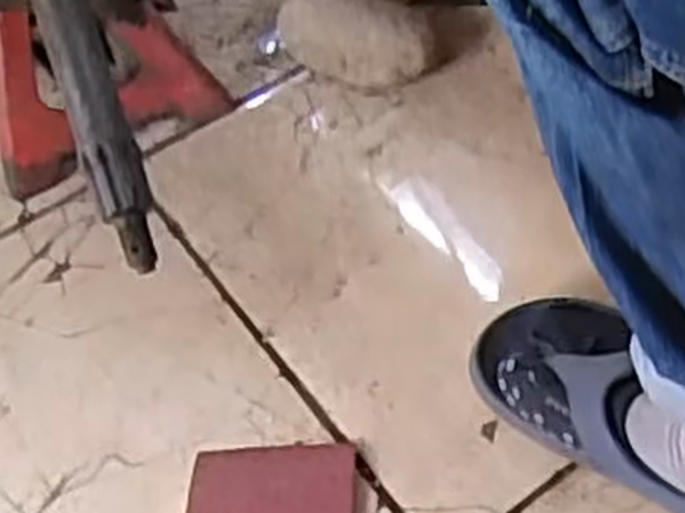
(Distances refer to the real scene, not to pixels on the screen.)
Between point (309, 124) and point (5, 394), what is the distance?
0.29 meters

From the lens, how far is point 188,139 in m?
0.89

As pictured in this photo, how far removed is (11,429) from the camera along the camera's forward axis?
76.6 cm

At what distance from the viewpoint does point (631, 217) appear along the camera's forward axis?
450mm

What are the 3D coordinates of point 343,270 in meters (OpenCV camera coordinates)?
(0.003, 0.009, 0.796)

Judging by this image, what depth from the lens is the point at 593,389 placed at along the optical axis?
0.64m

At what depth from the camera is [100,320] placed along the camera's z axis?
0.80 m

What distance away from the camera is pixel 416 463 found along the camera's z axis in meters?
0.71

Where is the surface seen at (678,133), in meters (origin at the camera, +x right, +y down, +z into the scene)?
(0.121, -0.044, 0.392)

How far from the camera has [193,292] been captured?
806 mm

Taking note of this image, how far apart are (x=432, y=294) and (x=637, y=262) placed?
30.3 centimetres

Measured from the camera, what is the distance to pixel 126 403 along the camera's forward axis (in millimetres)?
761

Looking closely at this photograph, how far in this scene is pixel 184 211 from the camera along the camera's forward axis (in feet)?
2.78

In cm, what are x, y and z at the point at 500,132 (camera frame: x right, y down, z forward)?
(12.1, -9.4, 84.1)
